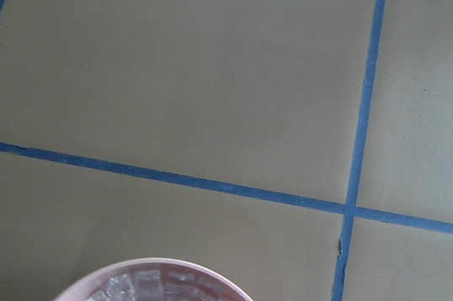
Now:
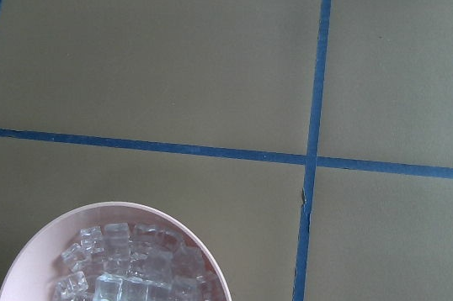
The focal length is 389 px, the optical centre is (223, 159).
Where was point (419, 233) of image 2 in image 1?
[451, 292]
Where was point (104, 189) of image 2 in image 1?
[124, 223]
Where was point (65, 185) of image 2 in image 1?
[77, 214]
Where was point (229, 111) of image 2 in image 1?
[267, 149]
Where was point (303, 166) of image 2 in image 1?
[341, 216]
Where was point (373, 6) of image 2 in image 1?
[420, 57]
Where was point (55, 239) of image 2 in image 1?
[80, 291]
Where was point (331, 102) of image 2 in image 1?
[373, 152]
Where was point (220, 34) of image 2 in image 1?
[261, 64]
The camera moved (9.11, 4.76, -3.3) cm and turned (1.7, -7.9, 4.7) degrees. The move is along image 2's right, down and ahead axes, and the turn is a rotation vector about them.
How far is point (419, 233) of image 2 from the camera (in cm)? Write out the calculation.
Same point in image 1: (451, 292)
Lens distortion: small
Without the rotation = (451, 292) rotated by (-1.7, 7.9, -4.7) degrees = (545, 296)
Shift in x = 545 - 419 = 126 px
Pixels from centre = 545 - 223 = 322 px
Depth = (focal length × move right - pixels from centre × move ahead) / shift = (389 × 9.11 - 322 × (-3.3)) / 126 = (3543.79 - (-1062.6)) / 126 = 4606.39 / 126 = 36.6 cm
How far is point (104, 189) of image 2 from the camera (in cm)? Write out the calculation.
Same point in image 1: (124, 223)
Lens distortion: small
Without the rotation = (124, 223) rotated by (-1.7, 7.9, -4.7) degrees = (185, 239)
Shift in x = 185 - 104 = 81 px
Pixels from centre = 185 - 223 = -38 px
Depth = (focal length × move right - pixels from centre × move ahead) / shift = (389 × 9.11 - (-38) × (-3.3)) / 81 = (3543.79 - 125.4) / 81 = 3418.39 / 81 = 42.2 cm
